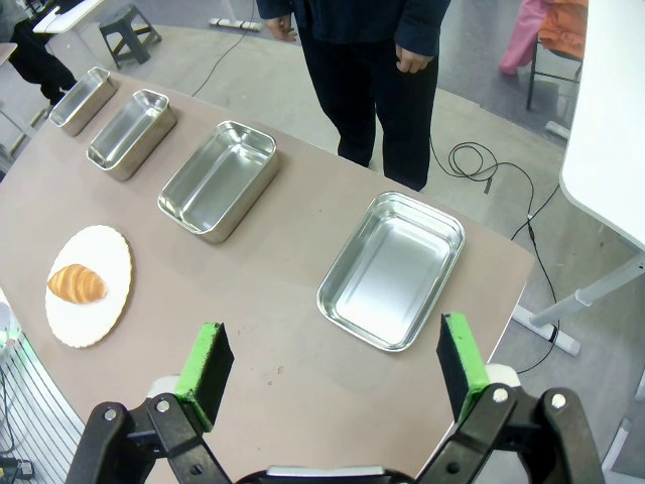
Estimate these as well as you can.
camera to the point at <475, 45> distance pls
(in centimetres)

Approximately 180.8 centimetres.

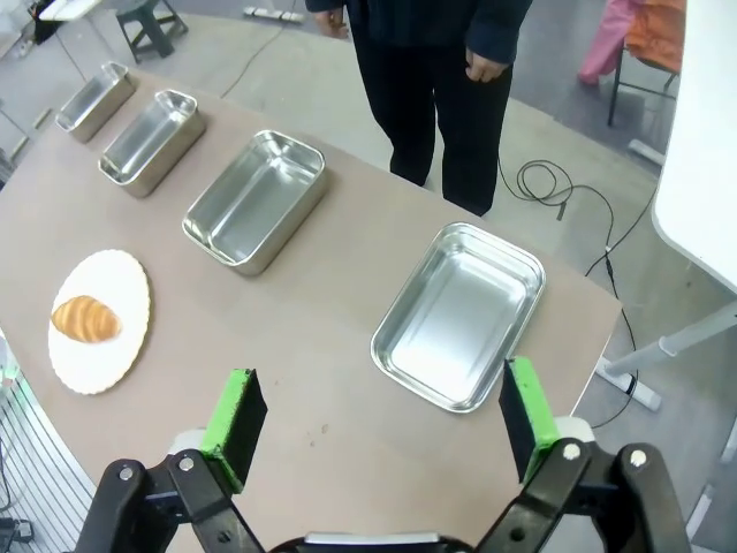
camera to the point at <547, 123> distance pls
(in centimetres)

Approximately 159.8 centimetres.

